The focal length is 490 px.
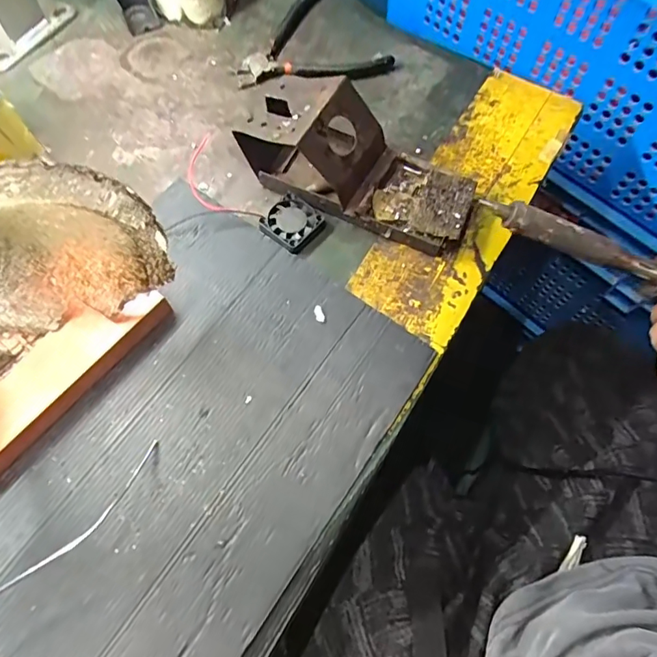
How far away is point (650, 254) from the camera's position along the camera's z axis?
0.568m

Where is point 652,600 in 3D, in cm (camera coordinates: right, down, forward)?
(25.1, 21.1, 38.1)

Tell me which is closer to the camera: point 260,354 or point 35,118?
point 260,354

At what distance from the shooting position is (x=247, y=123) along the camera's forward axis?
1.210ft

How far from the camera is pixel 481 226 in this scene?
1.313 feet

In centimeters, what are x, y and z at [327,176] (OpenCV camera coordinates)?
(-0.1, -10.9, 35.4)

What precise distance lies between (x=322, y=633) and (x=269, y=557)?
11.6cm

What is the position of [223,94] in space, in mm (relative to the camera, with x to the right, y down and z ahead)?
(-98, -218, 459)

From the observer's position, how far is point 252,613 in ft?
0.967

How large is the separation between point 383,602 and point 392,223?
287mm

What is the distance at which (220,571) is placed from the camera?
303mm

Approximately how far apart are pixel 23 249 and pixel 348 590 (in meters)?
0.337

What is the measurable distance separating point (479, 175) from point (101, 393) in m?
0.350

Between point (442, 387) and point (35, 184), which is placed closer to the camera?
point (35, 184)

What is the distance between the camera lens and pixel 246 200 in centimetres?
41.7

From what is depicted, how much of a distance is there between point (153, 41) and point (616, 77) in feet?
1.491

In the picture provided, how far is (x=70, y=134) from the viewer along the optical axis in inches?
17.21

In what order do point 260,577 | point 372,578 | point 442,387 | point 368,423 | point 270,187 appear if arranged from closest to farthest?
point 260,577 < point 368,423 < point 372,578 < point 270,187 < point 442,387

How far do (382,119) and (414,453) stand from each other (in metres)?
0.841

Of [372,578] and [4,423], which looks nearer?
[4,423]

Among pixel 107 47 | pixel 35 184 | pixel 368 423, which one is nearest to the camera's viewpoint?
pixel 35 184

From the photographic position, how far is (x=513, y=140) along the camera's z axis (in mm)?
450

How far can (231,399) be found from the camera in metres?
0.345
